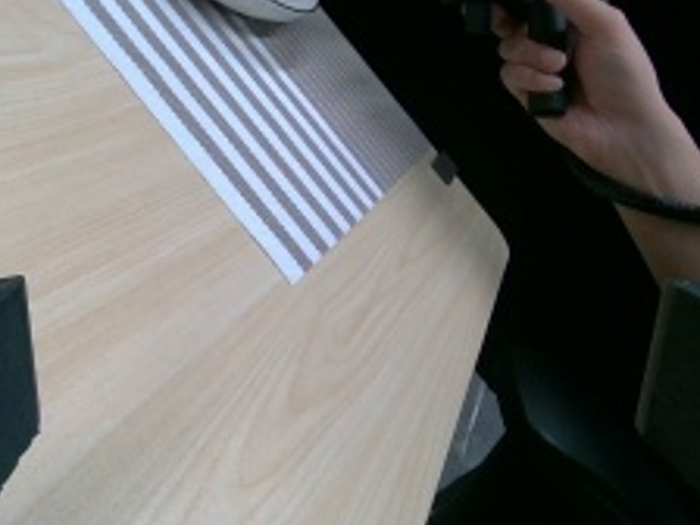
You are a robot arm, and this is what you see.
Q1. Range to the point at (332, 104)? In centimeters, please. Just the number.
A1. 43.4

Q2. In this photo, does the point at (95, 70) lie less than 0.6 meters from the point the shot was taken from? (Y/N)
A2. Y

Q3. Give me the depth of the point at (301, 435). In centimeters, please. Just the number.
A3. 23.4

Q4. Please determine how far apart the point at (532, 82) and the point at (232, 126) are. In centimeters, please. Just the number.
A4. 21.7

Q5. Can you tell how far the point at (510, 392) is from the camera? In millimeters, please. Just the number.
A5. 433

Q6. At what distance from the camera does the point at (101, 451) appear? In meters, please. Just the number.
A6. 0.169

